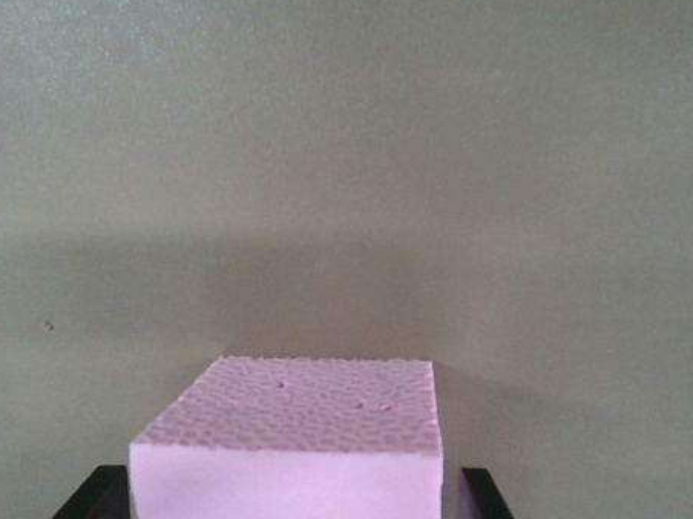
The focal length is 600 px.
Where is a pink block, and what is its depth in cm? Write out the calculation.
Position in the image: (285, 481)
Opposite edges: (135, 499), (439, 499)
Size in pixels = 439 − 135 = 304 px
Actual size ≈ 5.7 cm
Distance from the camera = focal length × actual size / size in pixels = 600 × 5.7 / 304 = 11.2 cm
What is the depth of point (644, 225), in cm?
14.5
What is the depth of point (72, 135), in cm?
16.0
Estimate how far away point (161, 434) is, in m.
0.115
